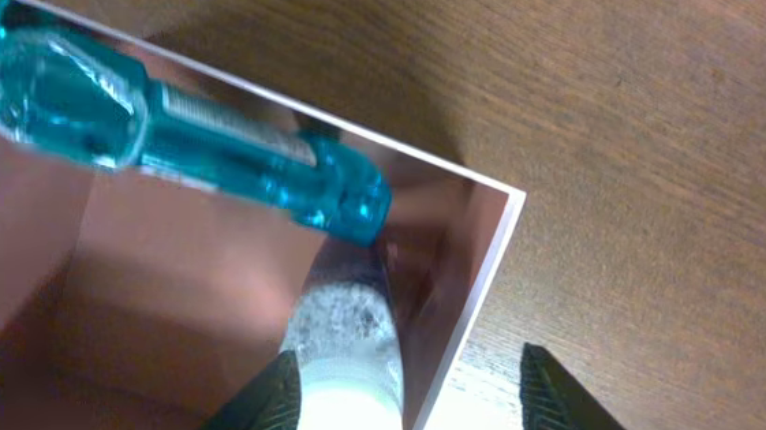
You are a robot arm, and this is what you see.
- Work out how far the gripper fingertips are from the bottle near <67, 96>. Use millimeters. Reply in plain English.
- The bottle near <67, 96> lies roughly 120 millimeters from the fingertips.
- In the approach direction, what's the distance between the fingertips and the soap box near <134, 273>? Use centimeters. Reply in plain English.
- Along the gripper's pointing direction, the soap box near <134, 273> lies ahead of the fingertips by 13.8 centimeters.
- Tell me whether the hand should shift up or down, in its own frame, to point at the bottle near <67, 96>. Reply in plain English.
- In the end effector's frame, pointing straight at the bottle near <67, 96> requires the gripper to move up.
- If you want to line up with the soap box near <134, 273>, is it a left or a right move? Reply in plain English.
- To center on the soap box near <134, 273>, the arm must translate left.
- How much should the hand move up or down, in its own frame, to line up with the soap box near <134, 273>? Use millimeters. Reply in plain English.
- For the arm to point straight at the soap box near <134, 273>, its up/down shift in gripper coordinates is 62 millimeters down.
